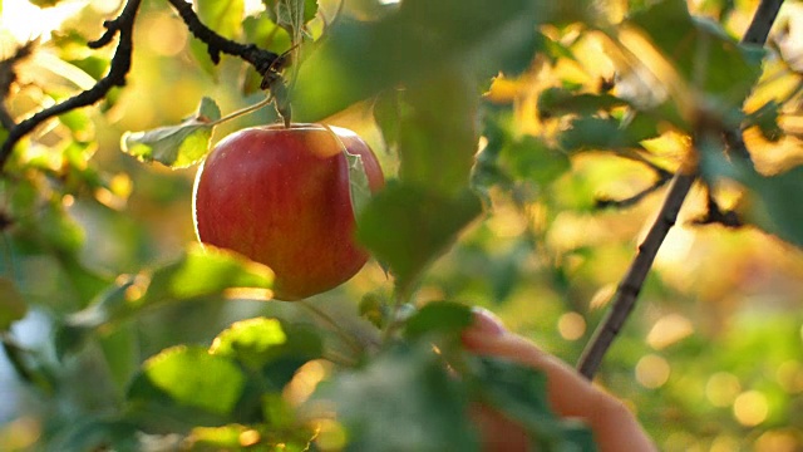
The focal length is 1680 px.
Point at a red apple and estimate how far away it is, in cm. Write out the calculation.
Location: (286, 202)
Opposite edges: (216, 147), (361, 265)
Size in the image = √((361 - 216)² + (265 - 147)²) = 187 px
True size ≈ 8.6 cm
Distance = focal length × true size / size in the image = 1680 × 8.6 / 187 = 77.3 cm
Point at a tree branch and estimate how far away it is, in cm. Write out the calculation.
Location: (635, 275)
Opposite edges: (585, 376), (688, 175)
Size in the image = √((688 - 585)² + (376 - 175)²) = 226 px
True size ≈ 11.8 cm
Distance = focal length × true size / size in the image = 1680 × 11.8 / 226 = 87.7 cm
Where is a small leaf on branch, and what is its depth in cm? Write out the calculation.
Location: (413, 226)
Opposite edges: (365, 245), (478, 202)
Size in the image = √((478 - 365)² + (245 - 202)²) = 121 px
True size ≈ 4.1 cm
Distance = focal length × true size / size in the image = 1680 × 4.1 / 121 = 56.9 cm
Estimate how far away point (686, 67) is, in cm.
59.6
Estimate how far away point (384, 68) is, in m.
0.507
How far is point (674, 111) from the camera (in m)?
0.587
